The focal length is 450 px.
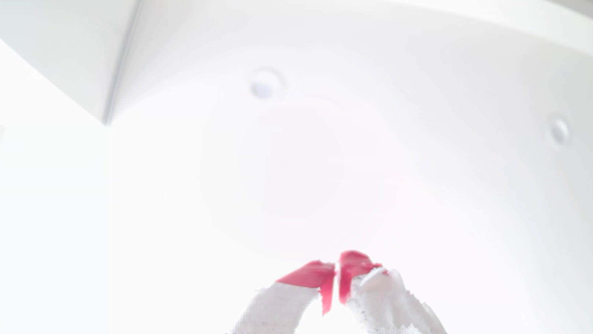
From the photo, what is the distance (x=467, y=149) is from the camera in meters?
0.466

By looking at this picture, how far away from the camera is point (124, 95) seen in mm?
475

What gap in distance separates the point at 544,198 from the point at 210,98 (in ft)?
1.313

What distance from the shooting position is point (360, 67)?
1.583ft

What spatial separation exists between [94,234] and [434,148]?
38.2 centimetres

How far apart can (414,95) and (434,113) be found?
0.096 ft

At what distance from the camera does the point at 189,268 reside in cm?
44.1

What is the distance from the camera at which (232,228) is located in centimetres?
44.9

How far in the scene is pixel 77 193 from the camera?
0.454 m

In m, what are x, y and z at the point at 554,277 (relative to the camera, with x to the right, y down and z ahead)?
(0.308, 0.131, 0.441)

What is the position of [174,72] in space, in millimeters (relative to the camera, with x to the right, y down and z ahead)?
(-137, -106, 480)

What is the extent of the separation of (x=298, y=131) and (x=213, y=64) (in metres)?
0.122

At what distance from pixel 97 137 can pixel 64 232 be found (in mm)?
116

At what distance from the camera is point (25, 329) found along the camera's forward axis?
422 mm

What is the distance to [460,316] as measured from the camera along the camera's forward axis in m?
0.435

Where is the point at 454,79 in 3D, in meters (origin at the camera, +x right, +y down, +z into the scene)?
(0.180, -0.101, 0.482)

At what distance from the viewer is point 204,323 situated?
0.430m

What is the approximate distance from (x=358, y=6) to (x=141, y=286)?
400 millimetres
